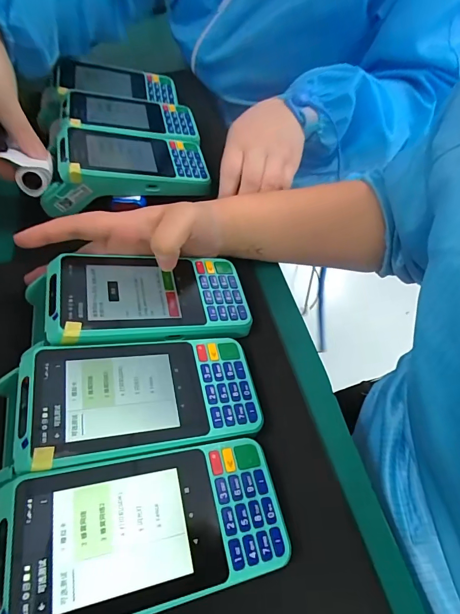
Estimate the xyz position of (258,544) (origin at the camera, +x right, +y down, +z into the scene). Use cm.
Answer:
(1.5, 13.1, 20.7)

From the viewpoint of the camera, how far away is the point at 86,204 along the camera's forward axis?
37.7cm

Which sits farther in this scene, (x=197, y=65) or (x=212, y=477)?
(x=197, y=65)

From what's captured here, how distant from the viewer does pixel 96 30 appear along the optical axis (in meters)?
0.479

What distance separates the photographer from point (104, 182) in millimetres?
365

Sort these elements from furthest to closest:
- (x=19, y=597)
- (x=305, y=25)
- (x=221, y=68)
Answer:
(x=221, y=68) → (x=305, y=25) → (x=19, y=597)

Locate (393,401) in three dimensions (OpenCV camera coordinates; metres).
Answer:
(0.146, 0.084, 0.335)

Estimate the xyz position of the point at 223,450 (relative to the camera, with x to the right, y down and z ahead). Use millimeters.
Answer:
(-4, 89, 233)

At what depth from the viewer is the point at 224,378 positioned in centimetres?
26.2

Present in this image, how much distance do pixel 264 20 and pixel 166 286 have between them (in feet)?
1.297

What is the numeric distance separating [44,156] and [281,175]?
233mm

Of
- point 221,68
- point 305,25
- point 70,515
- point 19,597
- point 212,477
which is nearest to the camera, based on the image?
point 19,597

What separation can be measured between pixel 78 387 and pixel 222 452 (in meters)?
0.097

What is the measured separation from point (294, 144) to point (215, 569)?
14.35 inches

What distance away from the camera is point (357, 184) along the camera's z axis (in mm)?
347

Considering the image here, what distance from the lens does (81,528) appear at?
7.43 inches

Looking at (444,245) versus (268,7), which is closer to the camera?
(444,245)

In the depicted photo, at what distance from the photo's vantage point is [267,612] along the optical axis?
20.8cm

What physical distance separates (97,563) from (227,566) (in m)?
0.066

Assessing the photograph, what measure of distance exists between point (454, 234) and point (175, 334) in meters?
0.181

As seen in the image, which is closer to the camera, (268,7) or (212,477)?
(212,477)

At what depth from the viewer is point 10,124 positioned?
0.350m

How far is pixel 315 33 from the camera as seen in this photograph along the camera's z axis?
1.479 ft
